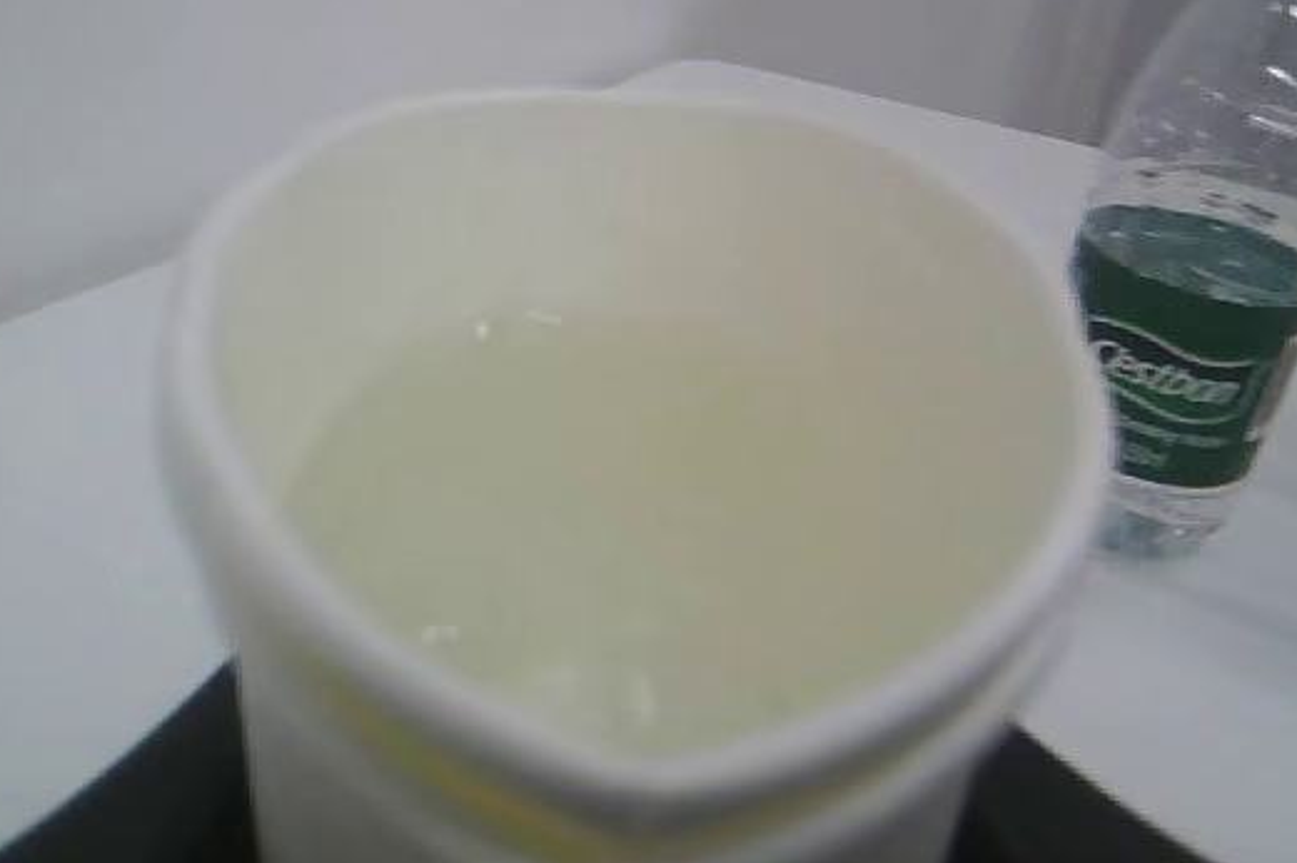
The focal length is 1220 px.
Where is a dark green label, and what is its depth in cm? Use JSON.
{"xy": [1200, 308], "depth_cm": 30.6}
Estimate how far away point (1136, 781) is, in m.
0.268
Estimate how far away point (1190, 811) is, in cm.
26.3
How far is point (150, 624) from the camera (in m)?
0.289
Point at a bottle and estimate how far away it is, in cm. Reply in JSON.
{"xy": [1218, 228], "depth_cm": 30.1}
